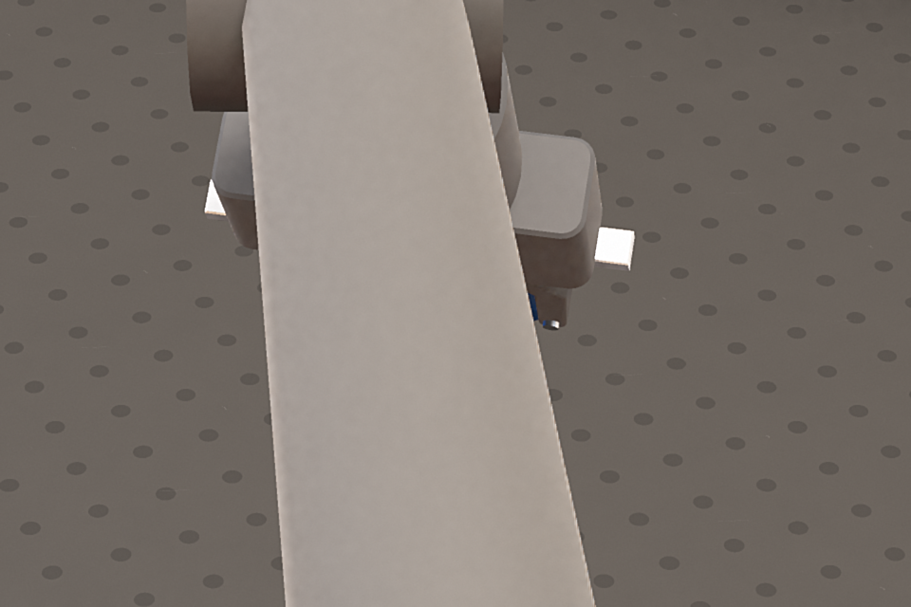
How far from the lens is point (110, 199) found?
9.480ft

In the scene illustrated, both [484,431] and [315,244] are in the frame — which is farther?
[315,244]

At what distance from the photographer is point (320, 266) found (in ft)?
2.13

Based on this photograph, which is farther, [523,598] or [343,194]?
[343,194]

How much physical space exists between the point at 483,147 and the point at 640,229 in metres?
2.17

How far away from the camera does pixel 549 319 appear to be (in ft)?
3.32

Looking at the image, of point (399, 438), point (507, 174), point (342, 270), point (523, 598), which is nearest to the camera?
point (523, 598)

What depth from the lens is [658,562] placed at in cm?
255.7

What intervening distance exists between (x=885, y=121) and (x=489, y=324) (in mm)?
2391

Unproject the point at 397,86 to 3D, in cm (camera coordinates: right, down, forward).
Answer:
(-1.1, -4.2, 70.7)

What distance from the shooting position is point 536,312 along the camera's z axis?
3.328ft

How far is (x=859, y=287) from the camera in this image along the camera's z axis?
9.220ft

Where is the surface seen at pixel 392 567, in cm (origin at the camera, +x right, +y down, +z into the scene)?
(-0.9, 4.0, 55.2)

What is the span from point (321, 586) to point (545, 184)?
0.39 m

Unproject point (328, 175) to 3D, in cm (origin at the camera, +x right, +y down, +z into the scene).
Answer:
(-2.3, -2.3, 67.8)

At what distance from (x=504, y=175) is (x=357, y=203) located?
0.831ft

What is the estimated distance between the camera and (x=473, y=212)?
0.67 meters

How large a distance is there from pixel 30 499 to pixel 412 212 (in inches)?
77.70

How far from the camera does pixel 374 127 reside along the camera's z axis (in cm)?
69.0

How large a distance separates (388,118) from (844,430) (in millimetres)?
2006

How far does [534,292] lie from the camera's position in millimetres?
990

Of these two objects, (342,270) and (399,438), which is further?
(342,270)

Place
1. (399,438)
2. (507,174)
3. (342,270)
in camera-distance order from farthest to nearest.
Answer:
1. (507,174)
2. (342,270)
3. (399,438)
